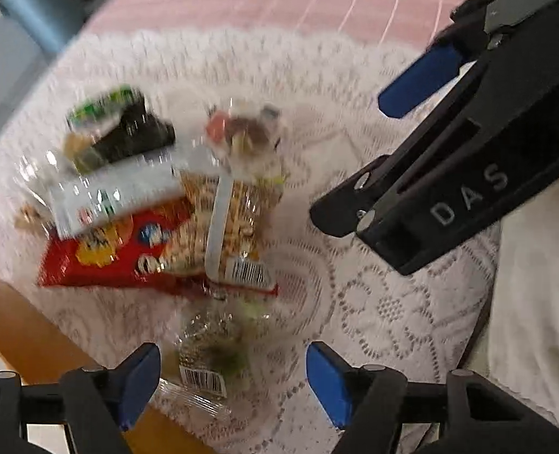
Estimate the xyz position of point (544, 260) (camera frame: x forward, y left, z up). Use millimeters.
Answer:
(200, -156, -16)

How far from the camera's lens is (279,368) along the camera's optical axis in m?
0.228

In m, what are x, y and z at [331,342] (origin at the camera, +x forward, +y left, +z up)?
(0.229, -0.032, -0.067)

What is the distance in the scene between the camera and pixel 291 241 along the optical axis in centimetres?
26.5

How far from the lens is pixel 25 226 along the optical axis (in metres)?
0.325

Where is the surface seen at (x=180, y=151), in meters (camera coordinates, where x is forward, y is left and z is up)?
(0.306, 0.076, 0.060)

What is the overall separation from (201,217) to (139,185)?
75 millimetres

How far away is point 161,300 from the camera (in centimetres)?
26.9

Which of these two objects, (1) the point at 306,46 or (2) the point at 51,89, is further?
(2) the point at 51,89

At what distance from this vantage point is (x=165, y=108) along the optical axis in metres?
0.363

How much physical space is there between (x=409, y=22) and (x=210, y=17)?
22.7cm

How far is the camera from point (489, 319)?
0.232 metres

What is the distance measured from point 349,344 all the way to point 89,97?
39.3 centimetres

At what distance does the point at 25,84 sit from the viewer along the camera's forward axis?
138.2 centimetres

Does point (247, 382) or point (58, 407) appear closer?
point (58, 407)

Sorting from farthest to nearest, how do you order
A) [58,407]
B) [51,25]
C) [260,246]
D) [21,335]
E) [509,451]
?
[51,25] → [260,246] → [21,335] → [58,407] → [509,451]

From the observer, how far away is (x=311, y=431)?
20.7cm

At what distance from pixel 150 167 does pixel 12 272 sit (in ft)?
0.607

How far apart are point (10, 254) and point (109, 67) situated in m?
0.253

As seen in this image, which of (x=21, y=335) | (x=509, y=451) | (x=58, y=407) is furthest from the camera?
(x=21, y=335)

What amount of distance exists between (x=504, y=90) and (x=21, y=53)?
6.097ft

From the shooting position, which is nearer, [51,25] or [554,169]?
[554,169]

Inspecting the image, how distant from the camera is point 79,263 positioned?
244mm
